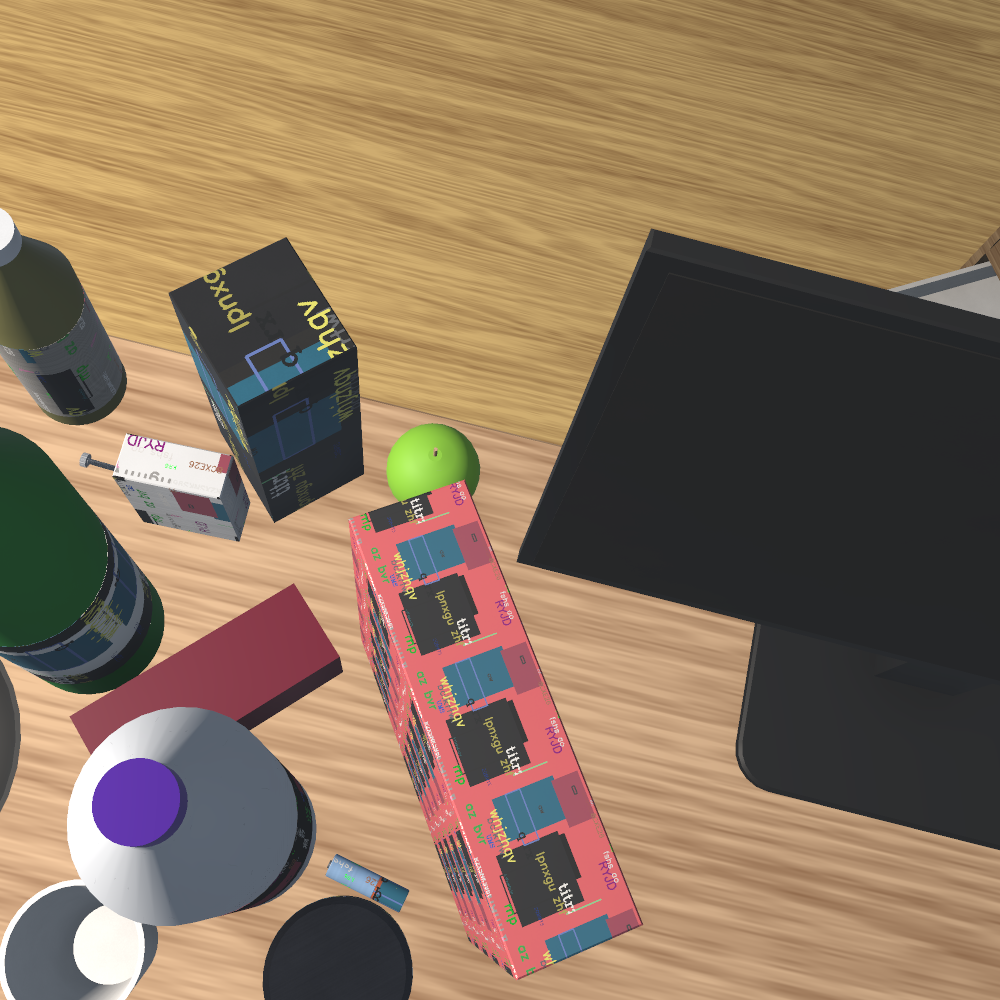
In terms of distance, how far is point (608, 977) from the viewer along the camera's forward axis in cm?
67.5

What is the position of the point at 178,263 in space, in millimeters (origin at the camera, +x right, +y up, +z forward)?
(-537, 395, 1849)

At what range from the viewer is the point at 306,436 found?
2.114ft

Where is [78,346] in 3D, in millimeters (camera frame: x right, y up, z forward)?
(-255, 93, 669)

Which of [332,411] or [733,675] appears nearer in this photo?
[332,411]

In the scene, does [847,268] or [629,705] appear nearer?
[629,705]

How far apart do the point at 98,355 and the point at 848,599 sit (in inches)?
18.65

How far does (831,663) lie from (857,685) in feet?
0.07

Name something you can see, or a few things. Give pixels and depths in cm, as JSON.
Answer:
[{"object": "box", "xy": [183, 487], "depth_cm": 65.3}]

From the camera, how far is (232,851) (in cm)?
43.7

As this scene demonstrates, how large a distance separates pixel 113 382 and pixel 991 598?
54.9 cm

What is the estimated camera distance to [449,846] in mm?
552

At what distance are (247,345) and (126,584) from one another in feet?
0.50

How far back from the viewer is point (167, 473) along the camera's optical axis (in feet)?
2.15

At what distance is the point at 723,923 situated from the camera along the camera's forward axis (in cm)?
69.1

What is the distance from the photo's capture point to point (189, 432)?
0.76m

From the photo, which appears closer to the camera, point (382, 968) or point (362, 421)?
point (382, 968)

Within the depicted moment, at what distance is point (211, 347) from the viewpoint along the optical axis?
569 mm
